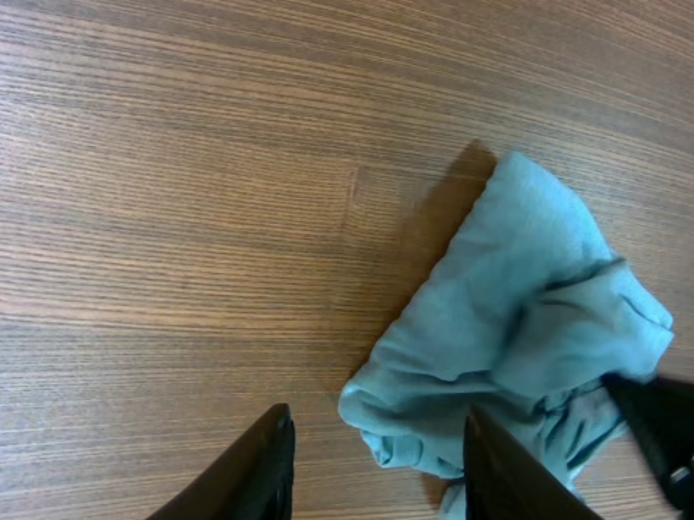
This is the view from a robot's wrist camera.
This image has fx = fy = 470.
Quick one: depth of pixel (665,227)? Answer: Maybe 12.5 in.
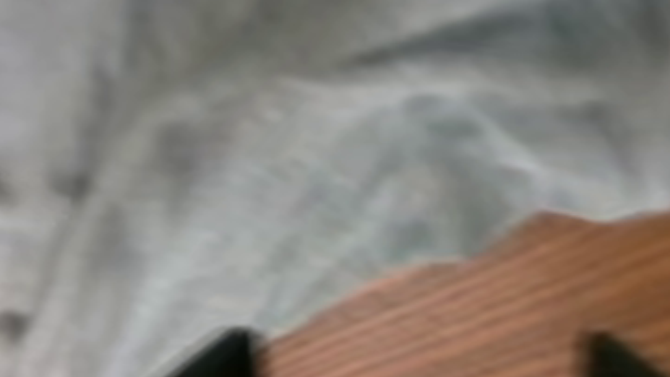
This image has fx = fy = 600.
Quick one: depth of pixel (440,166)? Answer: Maybe 5.3 in.
